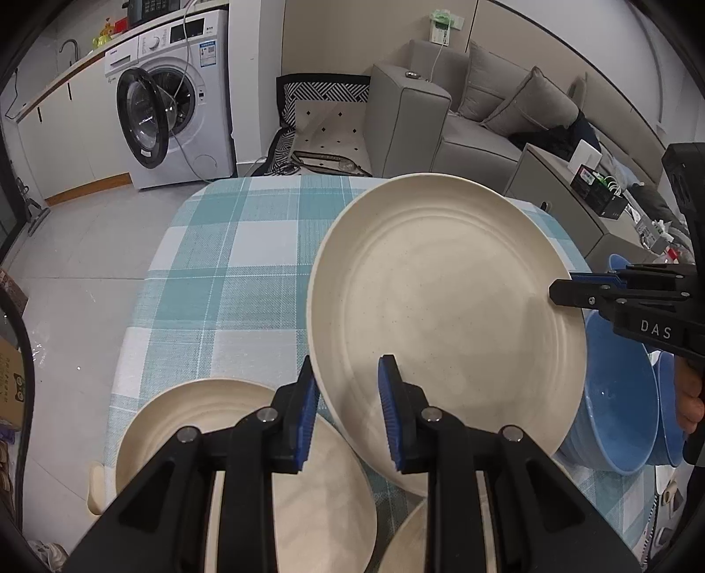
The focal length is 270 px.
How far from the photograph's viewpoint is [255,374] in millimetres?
210

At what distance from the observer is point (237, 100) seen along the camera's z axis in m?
0.852

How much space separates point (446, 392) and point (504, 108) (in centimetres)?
142.8

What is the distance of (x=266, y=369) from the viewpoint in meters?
0.214

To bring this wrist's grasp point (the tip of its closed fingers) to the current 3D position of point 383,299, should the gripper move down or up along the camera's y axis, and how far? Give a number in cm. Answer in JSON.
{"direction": "up", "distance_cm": 3.1}

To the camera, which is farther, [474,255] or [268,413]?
[474,255]

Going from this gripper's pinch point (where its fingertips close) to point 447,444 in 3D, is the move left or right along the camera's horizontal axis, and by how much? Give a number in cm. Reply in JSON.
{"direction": "right", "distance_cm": 2.7}

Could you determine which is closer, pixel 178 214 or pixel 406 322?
pixel 406 322

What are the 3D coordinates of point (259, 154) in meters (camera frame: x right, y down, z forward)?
(-0.428, -0.650, 1.096)

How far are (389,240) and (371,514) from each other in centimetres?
18.0

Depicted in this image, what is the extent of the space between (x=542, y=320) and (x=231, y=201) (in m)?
0.388

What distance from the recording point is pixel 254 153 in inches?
42.90

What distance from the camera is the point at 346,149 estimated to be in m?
1.439

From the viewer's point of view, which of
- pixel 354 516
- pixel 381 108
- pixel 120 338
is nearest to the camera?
pixel 354 516

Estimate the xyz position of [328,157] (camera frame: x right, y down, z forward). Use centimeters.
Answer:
(-12.0, -73.2, 133.2)

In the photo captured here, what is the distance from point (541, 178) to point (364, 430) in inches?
33.77

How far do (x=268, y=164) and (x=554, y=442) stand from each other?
4.485ft

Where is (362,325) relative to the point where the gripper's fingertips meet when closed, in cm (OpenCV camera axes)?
(0.7, -1.7, 1.1)

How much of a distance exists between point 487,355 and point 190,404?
0.216 m

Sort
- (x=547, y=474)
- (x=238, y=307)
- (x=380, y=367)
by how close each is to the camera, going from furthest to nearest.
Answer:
(x=238, y=307), (x=380, y=367), (x=547, y=474)

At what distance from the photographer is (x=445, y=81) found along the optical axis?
3.548 feet

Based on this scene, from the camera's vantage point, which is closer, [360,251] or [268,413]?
[268,413]

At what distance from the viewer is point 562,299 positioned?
0.152 m

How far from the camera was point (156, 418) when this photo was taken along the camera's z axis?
0.154 m

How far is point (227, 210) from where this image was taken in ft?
1.080

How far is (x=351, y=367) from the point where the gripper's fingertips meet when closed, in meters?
0.003

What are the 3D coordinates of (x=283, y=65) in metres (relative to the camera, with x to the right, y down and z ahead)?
(-0.389, -1.310, 1.107)
